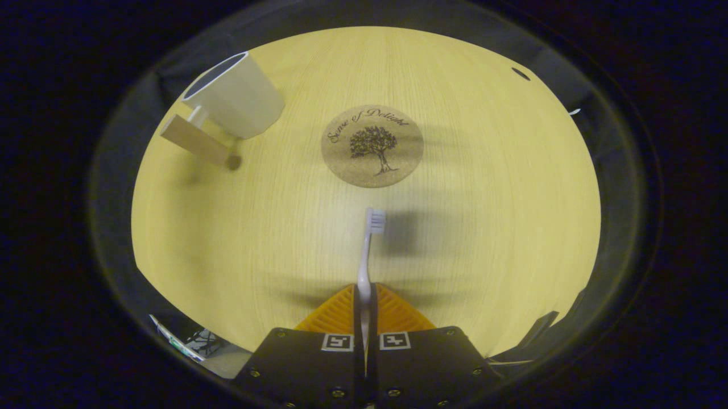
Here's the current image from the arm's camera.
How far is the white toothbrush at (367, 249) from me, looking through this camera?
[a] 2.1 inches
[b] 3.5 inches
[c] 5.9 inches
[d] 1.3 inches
c
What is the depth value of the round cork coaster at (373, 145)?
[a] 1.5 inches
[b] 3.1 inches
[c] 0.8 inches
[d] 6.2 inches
d
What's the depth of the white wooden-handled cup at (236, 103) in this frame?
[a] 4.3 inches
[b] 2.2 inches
a
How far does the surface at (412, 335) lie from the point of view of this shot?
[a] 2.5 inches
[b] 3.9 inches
a
